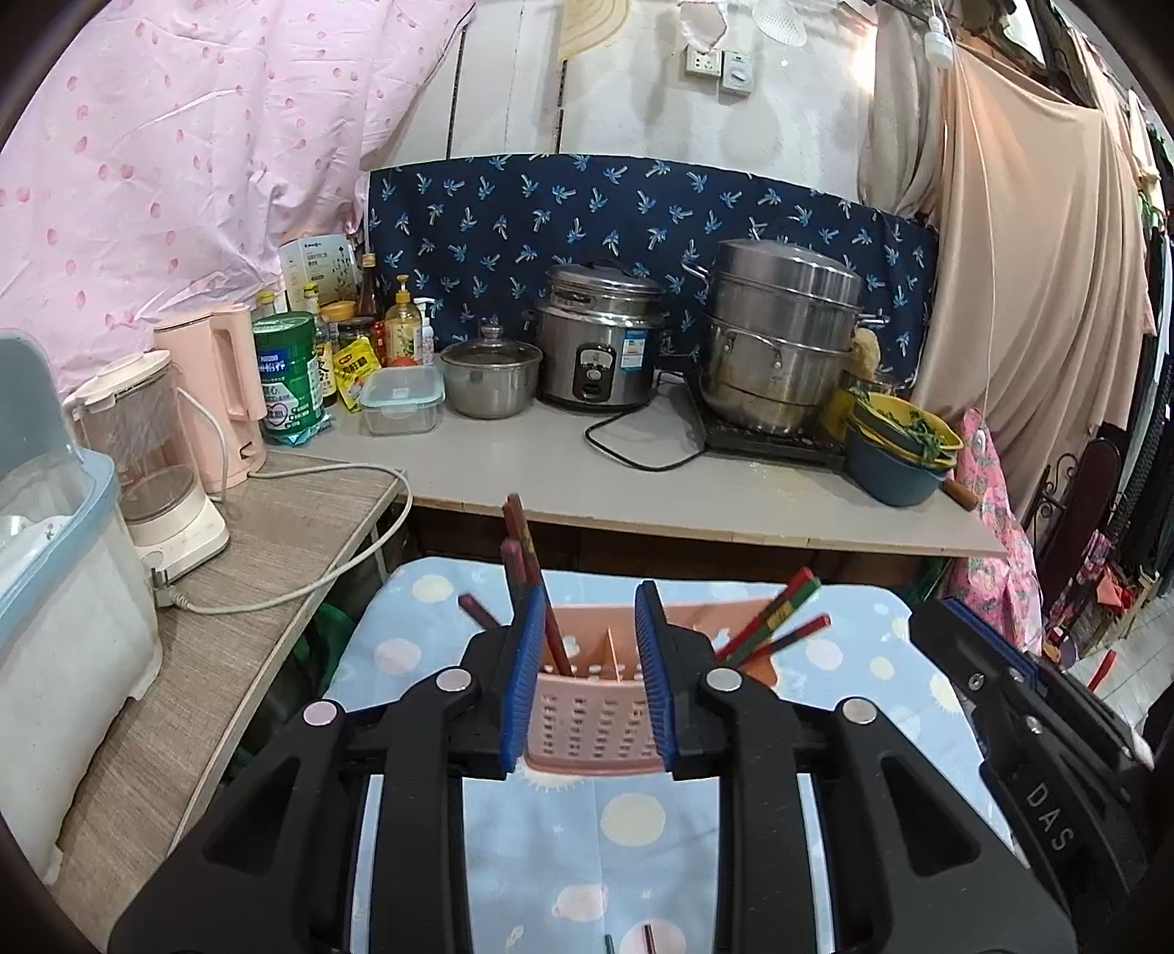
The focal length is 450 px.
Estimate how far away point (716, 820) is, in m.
0.275
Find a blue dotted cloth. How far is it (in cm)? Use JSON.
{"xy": [569, 859], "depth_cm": 24.5}
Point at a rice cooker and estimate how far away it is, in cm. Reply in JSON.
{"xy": [601, 319], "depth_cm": 75.8}
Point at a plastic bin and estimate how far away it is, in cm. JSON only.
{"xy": [401, 398], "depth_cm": 69.0}
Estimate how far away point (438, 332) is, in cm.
111.1
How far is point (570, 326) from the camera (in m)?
0.772
